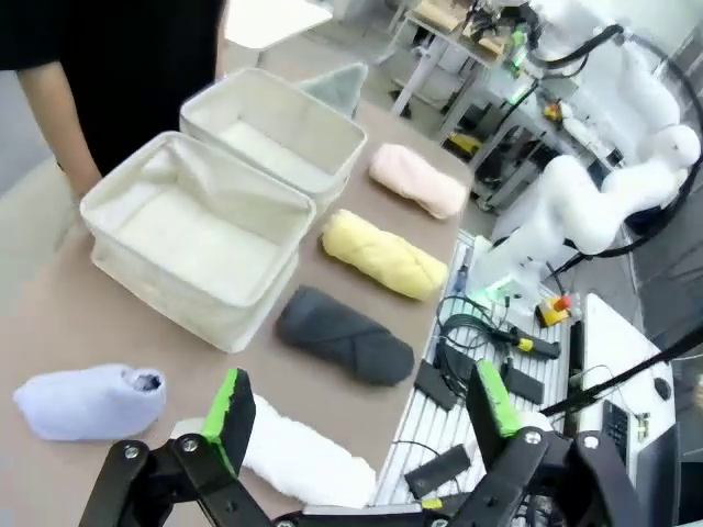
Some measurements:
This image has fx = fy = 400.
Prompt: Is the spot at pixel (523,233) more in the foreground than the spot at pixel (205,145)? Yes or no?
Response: No.

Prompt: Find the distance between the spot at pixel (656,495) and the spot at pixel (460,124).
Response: 257.8 cm.

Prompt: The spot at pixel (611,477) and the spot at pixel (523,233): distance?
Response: 91.4 cm.

